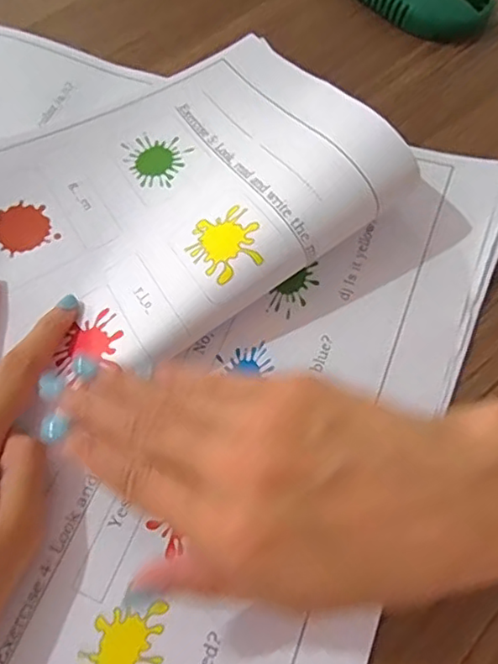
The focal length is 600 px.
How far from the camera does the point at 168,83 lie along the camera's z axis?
1.046ft

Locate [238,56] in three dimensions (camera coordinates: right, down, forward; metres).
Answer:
(-0.006, -0.149, 0.320)

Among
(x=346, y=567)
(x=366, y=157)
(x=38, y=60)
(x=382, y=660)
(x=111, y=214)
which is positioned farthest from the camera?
(x=38, y=60)

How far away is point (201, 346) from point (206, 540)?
0.101 m

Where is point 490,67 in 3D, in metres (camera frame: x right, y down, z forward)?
(0.134, -0.147, 0.335)

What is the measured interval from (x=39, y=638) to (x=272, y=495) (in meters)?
0.108

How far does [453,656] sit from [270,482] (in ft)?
0.351

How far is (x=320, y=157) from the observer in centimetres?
25.8

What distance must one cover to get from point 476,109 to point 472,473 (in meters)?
0.226

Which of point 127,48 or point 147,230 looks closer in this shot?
point 147,230

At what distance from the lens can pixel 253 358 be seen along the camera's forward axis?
0.257 metres

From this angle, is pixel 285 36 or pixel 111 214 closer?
pixel 111 214

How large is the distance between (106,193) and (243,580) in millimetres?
194

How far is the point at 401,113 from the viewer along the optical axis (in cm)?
32.5

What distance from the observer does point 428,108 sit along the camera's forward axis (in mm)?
324

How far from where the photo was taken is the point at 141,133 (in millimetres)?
304

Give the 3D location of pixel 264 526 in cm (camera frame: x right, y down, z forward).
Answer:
(0.4, 5.4, 16.7)

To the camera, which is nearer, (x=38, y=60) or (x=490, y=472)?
(x=490, y=472)

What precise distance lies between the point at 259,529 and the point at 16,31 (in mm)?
309

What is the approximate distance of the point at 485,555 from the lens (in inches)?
6.78

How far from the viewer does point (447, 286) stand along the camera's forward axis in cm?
27.3

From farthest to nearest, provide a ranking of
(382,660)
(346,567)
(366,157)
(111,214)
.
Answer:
(111,214), (366,157), (382,660), (346,567)

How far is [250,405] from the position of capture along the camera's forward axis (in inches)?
7.55
